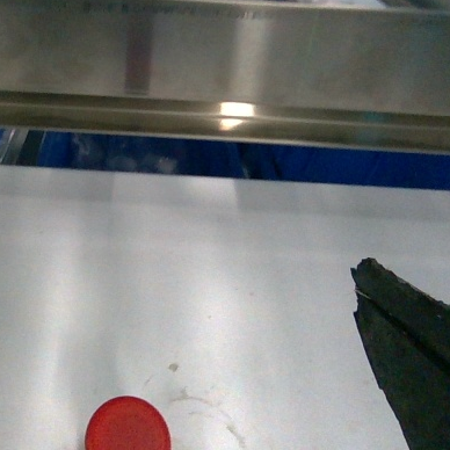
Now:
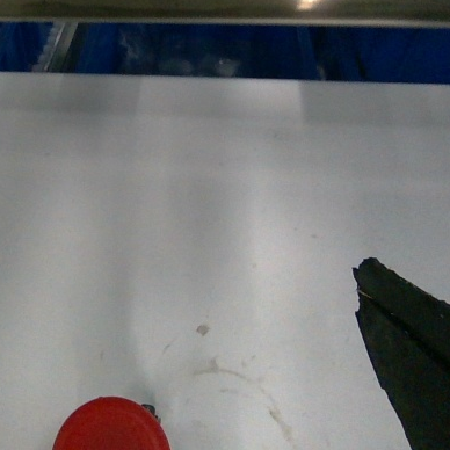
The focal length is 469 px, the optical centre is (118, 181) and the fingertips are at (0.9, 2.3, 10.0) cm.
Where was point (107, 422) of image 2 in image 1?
[123, 415]
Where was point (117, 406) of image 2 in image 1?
[129, 403]
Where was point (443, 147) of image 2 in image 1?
[338, 229]
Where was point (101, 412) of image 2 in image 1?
[117, 407]
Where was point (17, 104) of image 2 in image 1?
[13, 191]
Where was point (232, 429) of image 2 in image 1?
[200, 442]
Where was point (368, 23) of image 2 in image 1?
[280, 142]
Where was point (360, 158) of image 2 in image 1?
[280, 236]
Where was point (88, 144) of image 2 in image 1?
[73, 224]
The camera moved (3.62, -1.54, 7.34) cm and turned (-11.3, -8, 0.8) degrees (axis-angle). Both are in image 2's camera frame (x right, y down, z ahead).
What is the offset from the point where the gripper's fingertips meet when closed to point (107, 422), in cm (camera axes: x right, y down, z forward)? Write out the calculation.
Same point in image 1: (123, 415)
Lens distortion: small
Without the rotation = (123, 415) rotated by (11.3, 8, -0.8) degrees = (189, 310)
Shift in y = 310 − 422 = -112 px
Pixels from centre = 310 − 181 = 129 px
Depth = (focal length × move down − pixels from centre × move ahead) / shift = (469 × (-1.54) − 129 × 7.34) / (-112) = (-722.26 − 946.86) / (-112) = -1669.12 / (-112) = 14.9 cm
Right of the camera = (x − centre x) × depth / focal length = (107 − 118) × 14.9 / 469 = -0.3 cm
Down from the camera = (y − centre y) × depth / focal length = (422 − 181) × 14.9 / 469 = 7.7 cm
Offset = (right, down, depth) − fingertips = (-0.3, 7.7, 14.9) − (0.9, 2.3, 10.0) = (-1.2, 5.4, 4.9) cm
Would the fingertips close on that exact spot? no
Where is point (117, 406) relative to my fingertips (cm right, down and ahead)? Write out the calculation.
Same point in image 1: (129, 403)
Lens distortion: small
Without the rotation = (129, 403) rotated by (11.3, 8, -0.8) degrees = (195, 300)
Shift in y = 300 − 406 = -106 px
Pixels from centre = 300 − 181 = 119 px
Depth = (focal length × move down − pixels from centre × move ahead) / shift = (469 × (-1.54) − 119 × 7.34) / (-106) = (-722.26 − 873.46) / (-106) = -1595.72 / (-106) = 15.1 cm
Right of the camera = (x − centre x) × depth / focal length = (117 − 118) × 15.1 / 469 = 0.0 cm
Down from the camera = (y − centre y) × depth / focal length = (406 − 181) × 15.1 / 469 = 7.2 cm
Offset = (right, down, depth) − fingertips = (0.0, 7.2, 15.1) − (0.9, 2.3, 10.0) = (-0.9, 4.9, 5.1) cm
Would the fingertips close on that exact spot? no
